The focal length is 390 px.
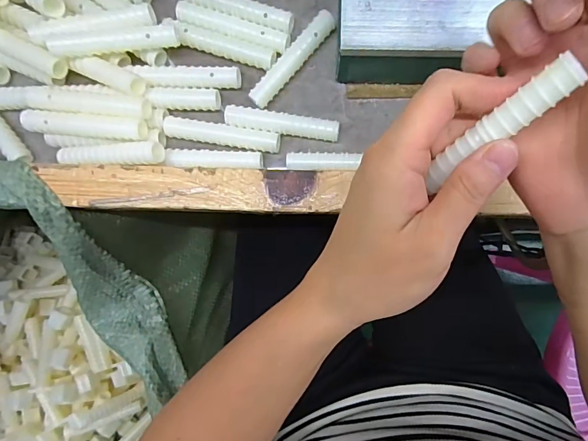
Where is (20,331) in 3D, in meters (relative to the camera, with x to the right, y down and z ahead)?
(-0.324, 0.136, 0.511)

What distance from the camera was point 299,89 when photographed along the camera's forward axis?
0.30m

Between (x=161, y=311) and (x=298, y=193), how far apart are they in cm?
19.9

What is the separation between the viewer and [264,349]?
209 millimetres

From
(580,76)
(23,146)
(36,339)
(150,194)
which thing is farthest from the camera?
(36,339)

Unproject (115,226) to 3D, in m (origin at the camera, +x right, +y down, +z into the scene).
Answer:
(-0.144, 0.007, 0.347)

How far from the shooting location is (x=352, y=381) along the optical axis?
370 millimetres

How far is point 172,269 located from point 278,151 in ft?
0.79

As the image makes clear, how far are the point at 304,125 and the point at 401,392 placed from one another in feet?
0.81

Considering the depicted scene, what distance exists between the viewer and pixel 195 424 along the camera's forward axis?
9.51 inches

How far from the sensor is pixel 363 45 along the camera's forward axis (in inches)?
9.57

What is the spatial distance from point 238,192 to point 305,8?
145 mm

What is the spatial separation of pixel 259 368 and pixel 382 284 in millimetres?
87

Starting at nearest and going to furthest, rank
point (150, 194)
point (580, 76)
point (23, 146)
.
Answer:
point (580, 76) < point (150, 194) < point (23, 146)

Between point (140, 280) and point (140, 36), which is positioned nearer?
point (140, 36)

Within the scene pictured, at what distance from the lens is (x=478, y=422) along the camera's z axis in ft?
0.97

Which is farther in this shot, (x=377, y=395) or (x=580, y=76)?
(x=377, y=395)

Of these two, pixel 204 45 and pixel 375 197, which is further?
pixel 204 45

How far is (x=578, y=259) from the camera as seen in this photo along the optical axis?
171 mm

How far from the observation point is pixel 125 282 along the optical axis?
0.36m

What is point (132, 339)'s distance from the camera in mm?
366

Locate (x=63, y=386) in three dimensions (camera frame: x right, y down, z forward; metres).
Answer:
(-0.255, 0.190, 0.466)

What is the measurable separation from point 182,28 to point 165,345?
0.26 meters
